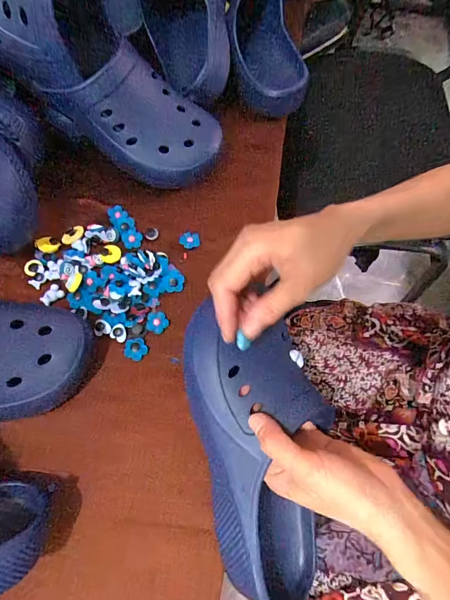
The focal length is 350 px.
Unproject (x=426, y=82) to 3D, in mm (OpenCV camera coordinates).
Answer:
(491, -531, 894)

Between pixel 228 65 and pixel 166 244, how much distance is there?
0.32m

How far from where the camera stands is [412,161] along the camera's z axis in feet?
3.60

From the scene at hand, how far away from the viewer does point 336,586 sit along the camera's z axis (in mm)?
387

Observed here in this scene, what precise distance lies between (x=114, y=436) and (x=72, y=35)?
40.5 cm

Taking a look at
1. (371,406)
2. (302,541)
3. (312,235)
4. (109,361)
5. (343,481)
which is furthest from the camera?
(371,406)

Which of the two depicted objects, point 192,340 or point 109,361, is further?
point 109,361

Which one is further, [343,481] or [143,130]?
[143,130]

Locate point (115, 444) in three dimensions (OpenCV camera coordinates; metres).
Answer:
(-0.113, 0.150, 0.355)

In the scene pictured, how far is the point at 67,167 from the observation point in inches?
17.30

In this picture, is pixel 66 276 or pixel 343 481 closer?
pixel 343 481

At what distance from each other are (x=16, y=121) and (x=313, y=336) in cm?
44.4

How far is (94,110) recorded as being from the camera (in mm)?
392

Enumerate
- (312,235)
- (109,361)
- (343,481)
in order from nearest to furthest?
1. (343,481)
2. (312,235)
3. (109,361)

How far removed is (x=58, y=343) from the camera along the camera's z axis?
1.117 feet

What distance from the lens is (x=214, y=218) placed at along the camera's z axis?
44.2cm

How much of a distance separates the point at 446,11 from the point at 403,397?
86.92 inches

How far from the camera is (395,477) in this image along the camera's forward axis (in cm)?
25.6

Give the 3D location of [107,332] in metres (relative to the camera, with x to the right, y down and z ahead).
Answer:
(-0.133, 0.037, 0.389)

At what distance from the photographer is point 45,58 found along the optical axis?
0.36 metres

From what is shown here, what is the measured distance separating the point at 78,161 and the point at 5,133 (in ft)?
0.27

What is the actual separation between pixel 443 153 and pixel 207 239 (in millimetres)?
992

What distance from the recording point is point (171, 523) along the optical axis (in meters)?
0.33
